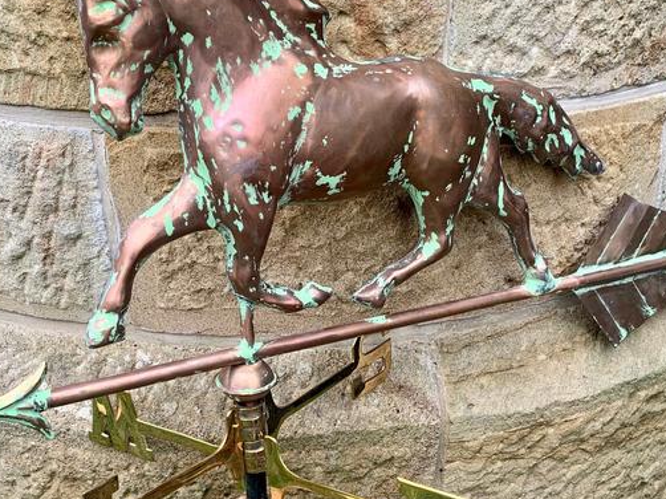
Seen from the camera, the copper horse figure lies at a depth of 4.2 ft.
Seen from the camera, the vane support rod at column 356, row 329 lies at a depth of 4.7 ft.
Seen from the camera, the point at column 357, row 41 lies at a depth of 4.7 ft.
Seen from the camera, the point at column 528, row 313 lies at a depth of 5.5 ft.
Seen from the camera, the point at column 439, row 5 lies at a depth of 4.7 ft.
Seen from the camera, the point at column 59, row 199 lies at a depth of 4.9 ft.
